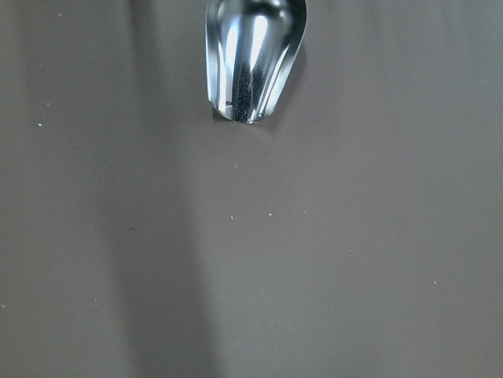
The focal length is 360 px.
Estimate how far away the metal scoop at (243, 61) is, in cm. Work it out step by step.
Physical size ≈ 8.5 cm
Edges: (207, 61), (293, 61)
Apparent size = 293 - 207 = 86 px
Depth = focal length · physical size / apparent size = 360 · 8.5 / 86 = 35.6 cm
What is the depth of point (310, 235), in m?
0.39
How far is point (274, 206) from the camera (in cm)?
38.7
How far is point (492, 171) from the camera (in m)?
0.39
